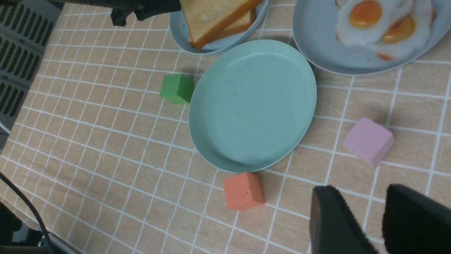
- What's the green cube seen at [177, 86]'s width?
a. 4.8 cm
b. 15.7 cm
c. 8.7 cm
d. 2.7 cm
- a. 4.8 cm
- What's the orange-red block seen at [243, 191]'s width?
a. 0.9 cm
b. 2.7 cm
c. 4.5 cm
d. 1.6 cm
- c. 4.5 cm
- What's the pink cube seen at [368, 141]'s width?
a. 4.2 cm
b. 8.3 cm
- a. 4.2 cm
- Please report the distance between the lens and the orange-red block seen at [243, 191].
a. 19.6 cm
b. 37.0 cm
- b. 37.0 cm
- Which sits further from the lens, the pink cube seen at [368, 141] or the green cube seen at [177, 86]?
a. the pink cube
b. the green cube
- b. the green cube
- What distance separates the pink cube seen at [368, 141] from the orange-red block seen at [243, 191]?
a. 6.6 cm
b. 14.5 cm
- b. 14.5 cm
